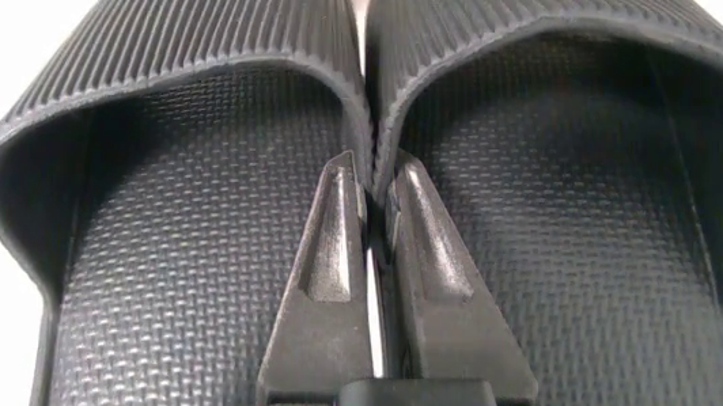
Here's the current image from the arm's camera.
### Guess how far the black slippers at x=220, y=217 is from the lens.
about 14.5 cm

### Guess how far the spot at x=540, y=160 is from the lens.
about 16.1 cm

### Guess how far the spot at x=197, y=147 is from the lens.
about 15.5 cm

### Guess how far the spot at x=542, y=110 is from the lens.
about 16.6 cm

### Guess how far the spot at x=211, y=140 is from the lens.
about 15.6 cm

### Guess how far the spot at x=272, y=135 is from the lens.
about 15.3 cm

